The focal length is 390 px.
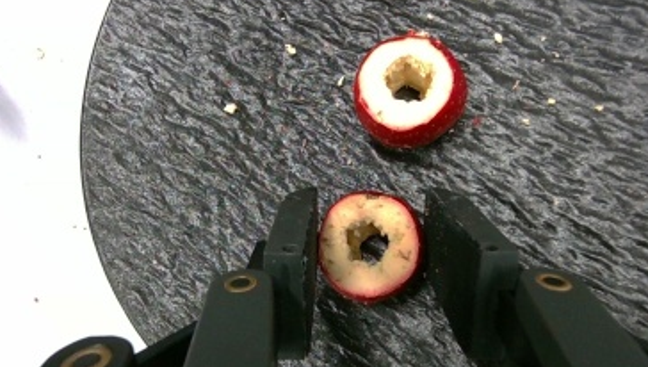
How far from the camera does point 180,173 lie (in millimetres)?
135

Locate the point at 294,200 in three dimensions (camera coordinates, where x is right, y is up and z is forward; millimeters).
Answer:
(-7, -4, 94)

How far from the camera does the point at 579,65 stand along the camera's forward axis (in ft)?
0.338

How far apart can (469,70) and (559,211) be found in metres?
0.048

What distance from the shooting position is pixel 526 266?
99 millimetres

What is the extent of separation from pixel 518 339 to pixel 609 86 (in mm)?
76

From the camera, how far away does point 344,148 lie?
12.4cm

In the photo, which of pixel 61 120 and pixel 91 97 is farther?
pixel 61 120

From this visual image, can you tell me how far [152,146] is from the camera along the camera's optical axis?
5.43 inches

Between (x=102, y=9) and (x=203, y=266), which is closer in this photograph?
(x=203, y=266)

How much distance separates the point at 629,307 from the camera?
0.086 meters

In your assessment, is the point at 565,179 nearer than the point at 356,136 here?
Yes

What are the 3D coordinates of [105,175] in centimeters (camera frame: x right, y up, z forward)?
(-7.5, 0.3, 13.6)

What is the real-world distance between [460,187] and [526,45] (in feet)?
0.148

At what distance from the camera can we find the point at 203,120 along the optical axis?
0.138 metres

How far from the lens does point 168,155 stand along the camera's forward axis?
0.450ft

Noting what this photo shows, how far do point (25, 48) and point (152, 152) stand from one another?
0.366 ft
